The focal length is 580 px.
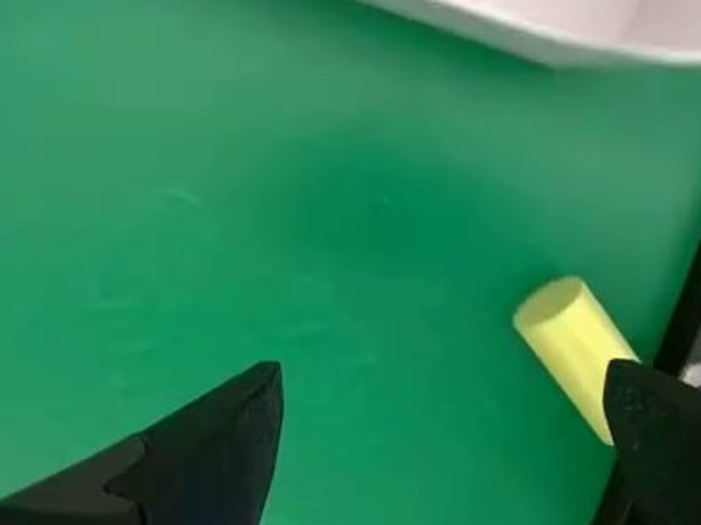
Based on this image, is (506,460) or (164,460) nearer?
(164,460)

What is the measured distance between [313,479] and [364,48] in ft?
0.580

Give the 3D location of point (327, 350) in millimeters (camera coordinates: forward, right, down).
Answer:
(235, -9, 36)

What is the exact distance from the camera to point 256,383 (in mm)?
93

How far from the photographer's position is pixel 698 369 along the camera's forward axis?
8.27 inches

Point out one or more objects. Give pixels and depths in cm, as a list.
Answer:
- yellow-green bar (575, 353): 20.6 cm

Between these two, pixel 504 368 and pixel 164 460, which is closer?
pixel 164 460

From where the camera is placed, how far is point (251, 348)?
23.6 cm

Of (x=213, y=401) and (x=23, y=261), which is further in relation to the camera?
(x=23, y=261)

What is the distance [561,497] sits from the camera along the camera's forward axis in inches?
9.62

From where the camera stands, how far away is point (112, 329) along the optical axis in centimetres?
23.6

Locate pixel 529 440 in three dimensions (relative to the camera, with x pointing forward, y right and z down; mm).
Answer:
(239, 77, 77)

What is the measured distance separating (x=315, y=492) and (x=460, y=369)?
0.084 meters

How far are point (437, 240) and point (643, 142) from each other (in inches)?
3.39

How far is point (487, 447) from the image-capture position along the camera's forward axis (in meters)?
0.241

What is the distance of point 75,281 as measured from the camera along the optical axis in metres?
0.233

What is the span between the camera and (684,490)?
0.077 meters

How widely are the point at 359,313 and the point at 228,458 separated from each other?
15.3 cm
